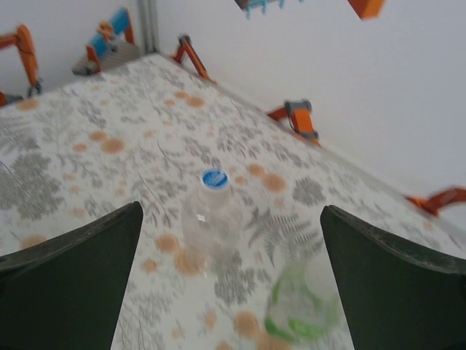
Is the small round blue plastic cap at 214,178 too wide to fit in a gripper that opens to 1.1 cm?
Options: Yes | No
Yes
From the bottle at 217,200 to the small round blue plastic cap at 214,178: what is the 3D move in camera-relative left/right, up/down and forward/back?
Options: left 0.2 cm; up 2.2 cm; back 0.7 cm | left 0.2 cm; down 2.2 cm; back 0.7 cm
left 0.2 cm; up 2.2 cm; back 0.7 cm
